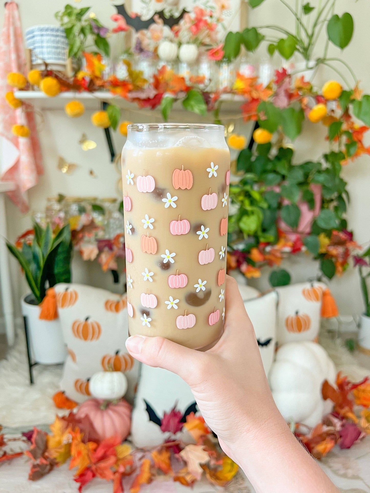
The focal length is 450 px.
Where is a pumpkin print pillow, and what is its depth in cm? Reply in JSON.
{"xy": [93, 337], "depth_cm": 154.7}
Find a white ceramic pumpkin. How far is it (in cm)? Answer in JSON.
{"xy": [302, 382], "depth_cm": 141.9}
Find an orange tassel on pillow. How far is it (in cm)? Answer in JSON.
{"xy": [49, 305], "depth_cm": 163.6}
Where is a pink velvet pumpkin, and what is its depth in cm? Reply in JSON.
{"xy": [107, 417], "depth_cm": 140.8}
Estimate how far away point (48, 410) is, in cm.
158.5
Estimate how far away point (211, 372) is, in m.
0.82
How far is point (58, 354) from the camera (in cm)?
179.4
